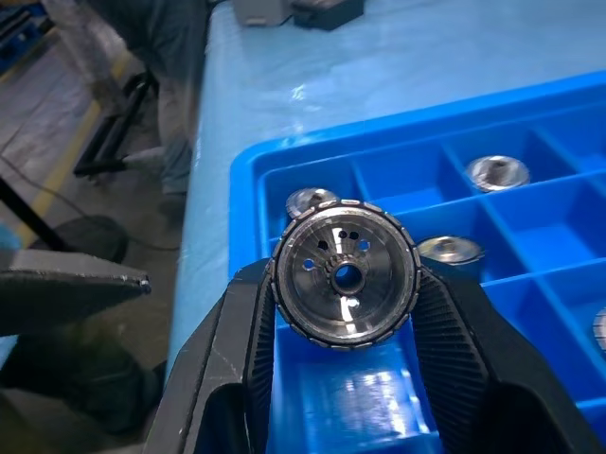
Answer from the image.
**Question:** Along the viewing direction, how far away is the point at (517, 100) (millimeters)? Roughly is fine.
**Answer:** ~205 millimeters

**Question:** What's the depth of the point at (251, 204) in this frame (millimeters)? Roughly is fine.
**Answer:** ~187 millimeters

**Question:** camera distance: the point at (506, 132) less than the point at (363, 400)?
**Answer:** no

**Question:** Which of these two is further from the camera: the point at (298, 16), the point at (587, 113)?
**Answer:** the point at (298, 16)

**Question:** Report the depth value at the point at (79, 312). Answer in millimeters. Roughly is fine.
**Answer:** ~113 millimeters

**Question:** Checking: how far is the point at (251, 204) from the point at (363, 400) (millimeters)? Roughly is fine.
**Answer:** ~105 millimeters

